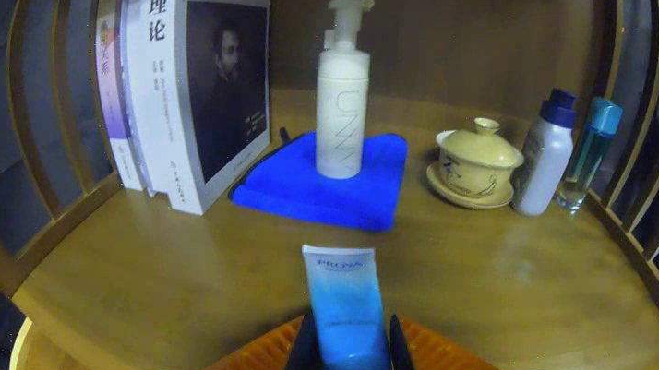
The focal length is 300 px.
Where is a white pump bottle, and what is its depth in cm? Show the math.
Position in the image: (342, 99)
Edge pixels: (316, 86), (369, 90)
Size in the image = sqrt((369 - 316)^2 + (90 - 86)^2) = 53 px
True size: about 4.2 cm
Depth = focal length * true size / size in the image = 300 * 4.2 / 53 = 23.8 cm
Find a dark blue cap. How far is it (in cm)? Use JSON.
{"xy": [558, 110], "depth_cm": 20.0}
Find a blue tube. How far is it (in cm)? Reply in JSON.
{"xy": [345, 320], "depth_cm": 12.9}
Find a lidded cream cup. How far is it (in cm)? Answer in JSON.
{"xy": [477, 159], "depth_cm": 22.8}
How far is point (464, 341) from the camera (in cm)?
14.6
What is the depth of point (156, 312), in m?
0.145
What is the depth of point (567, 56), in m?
0.251
